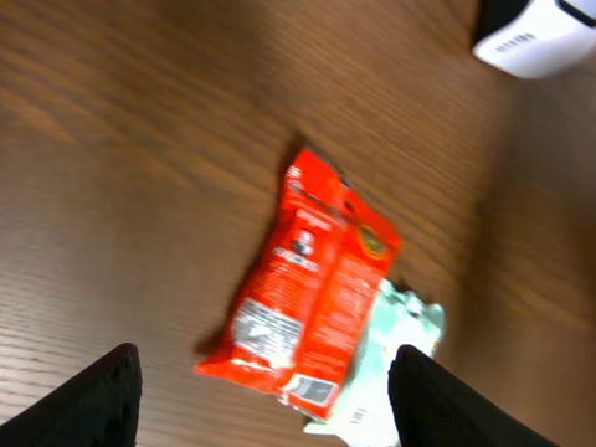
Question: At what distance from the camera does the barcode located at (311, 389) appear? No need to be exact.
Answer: 0.28 m or so.

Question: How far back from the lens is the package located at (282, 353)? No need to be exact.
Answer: Approximately 0.26 m.

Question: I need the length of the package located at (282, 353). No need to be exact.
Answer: 0.16 m or so.

